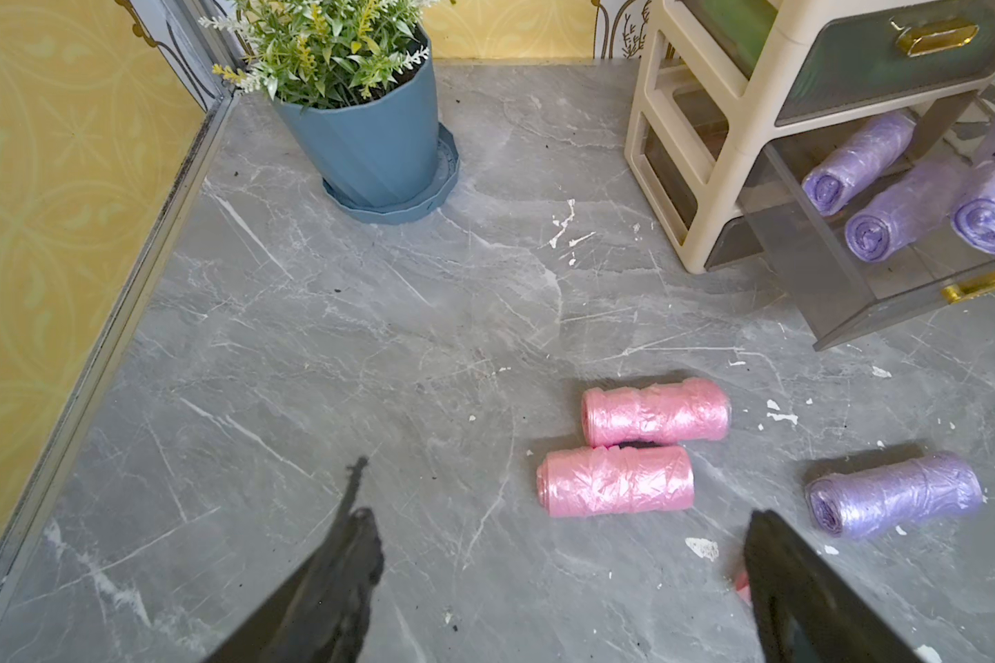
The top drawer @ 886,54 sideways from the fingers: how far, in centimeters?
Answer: 19 centimeters to the right
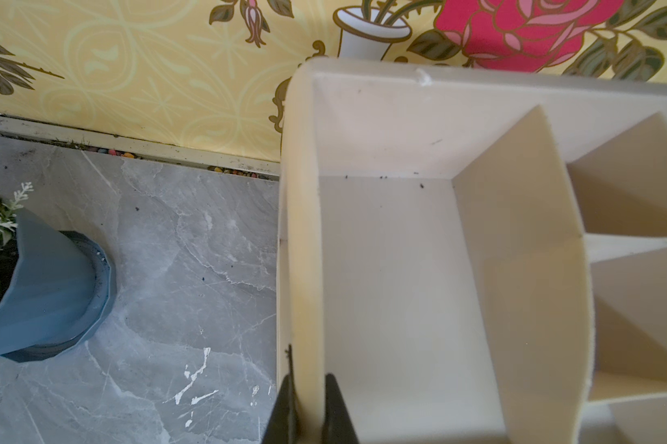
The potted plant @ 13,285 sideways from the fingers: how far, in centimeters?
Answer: 21 centimeters to the left
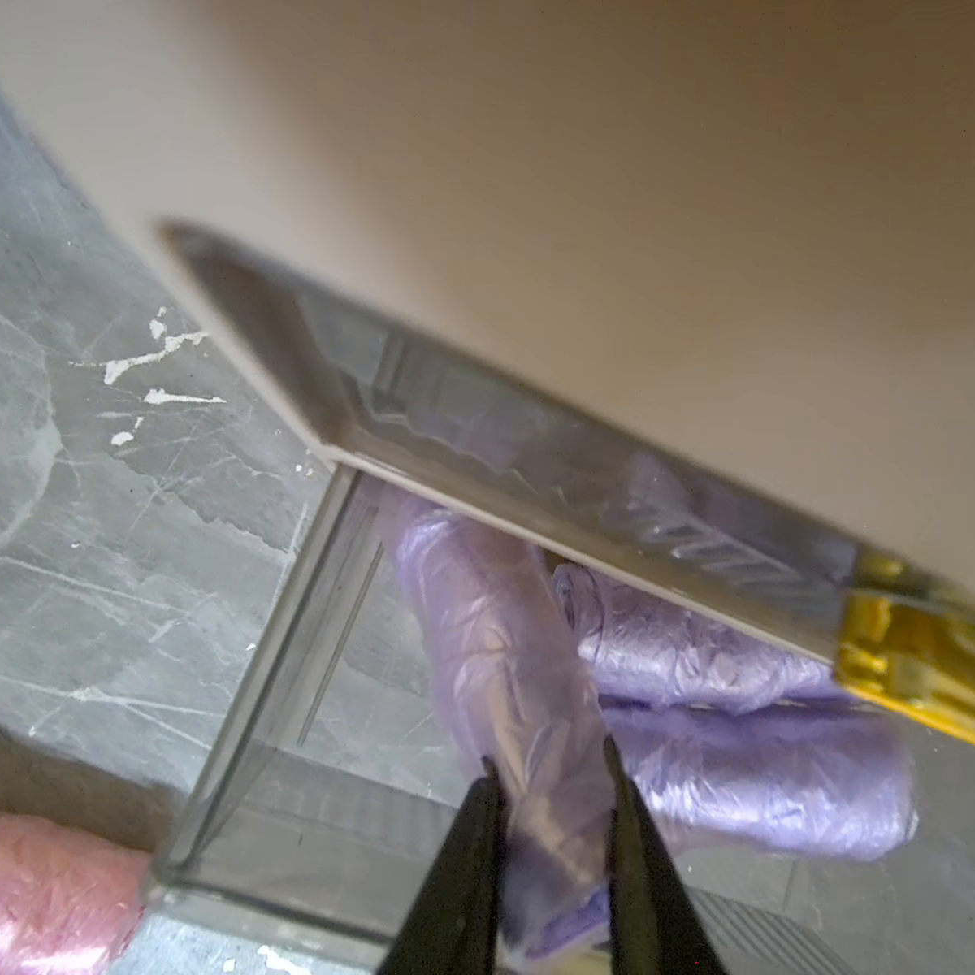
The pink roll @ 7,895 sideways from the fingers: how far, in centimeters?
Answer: 14 centimeters to the left
